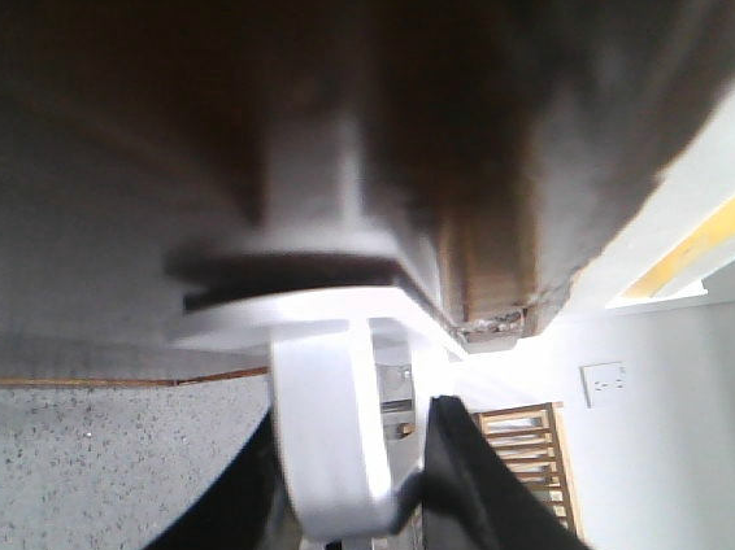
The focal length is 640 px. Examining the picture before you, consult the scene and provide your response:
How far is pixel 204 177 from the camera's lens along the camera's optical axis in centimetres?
5.4

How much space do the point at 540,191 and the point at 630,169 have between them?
0.41 inches

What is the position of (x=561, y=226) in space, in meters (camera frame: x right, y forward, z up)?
(0.027, 0.088, 0.007)

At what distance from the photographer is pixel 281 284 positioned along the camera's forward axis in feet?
0.283

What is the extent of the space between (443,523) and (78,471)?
232 millimetres

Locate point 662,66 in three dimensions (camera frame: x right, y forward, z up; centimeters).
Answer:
(2.4, 5.2, 1.7)

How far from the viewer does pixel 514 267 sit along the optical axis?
0.344ft

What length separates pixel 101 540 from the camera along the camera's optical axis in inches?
10.69

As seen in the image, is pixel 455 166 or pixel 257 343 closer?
pixel 455 166

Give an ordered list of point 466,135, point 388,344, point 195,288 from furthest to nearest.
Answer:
1. point 388,344
2. point 195,288
3. point 466,135

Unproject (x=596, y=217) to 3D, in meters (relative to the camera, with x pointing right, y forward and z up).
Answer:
(0.031, 0.087, 0.008)

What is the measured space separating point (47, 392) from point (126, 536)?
0.262 ft

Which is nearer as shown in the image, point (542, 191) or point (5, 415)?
point (542, 191)

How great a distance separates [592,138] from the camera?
6.2cm

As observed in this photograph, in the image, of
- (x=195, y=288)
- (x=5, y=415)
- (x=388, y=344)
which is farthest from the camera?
(x=5, y=415)

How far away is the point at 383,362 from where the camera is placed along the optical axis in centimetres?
13.0

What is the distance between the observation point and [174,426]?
342 mm

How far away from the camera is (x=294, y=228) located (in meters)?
0.068

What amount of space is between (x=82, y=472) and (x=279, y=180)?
0.252m

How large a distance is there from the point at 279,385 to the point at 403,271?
24 millimetres

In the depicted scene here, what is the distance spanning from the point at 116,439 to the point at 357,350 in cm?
24.4

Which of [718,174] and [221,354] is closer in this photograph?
[718,174]

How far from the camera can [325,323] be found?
80 millimetres
